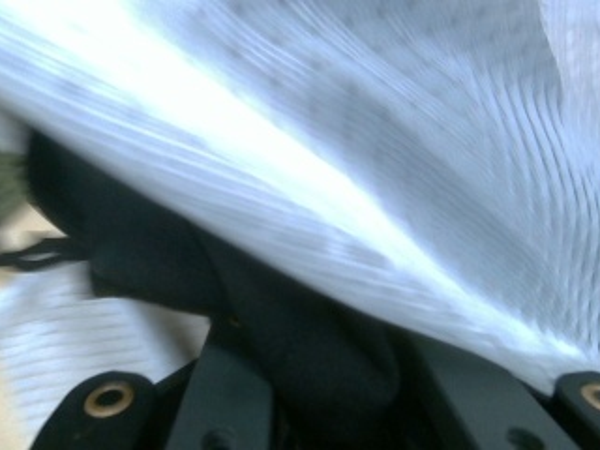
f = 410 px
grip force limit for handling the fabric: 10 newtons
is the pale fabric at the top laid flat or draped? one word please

draped

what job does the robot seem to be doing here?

it seems to be handling some fabric, maybe picking it up or folding it.

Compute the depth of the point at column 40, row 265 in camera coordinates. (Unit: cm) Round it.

22 cm

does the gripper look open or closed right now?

it's hard to tell for sure, since fabric covers the ends of the fingers.

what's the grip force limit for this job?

10 newtons

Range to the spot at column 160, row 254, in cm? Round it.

7 cm

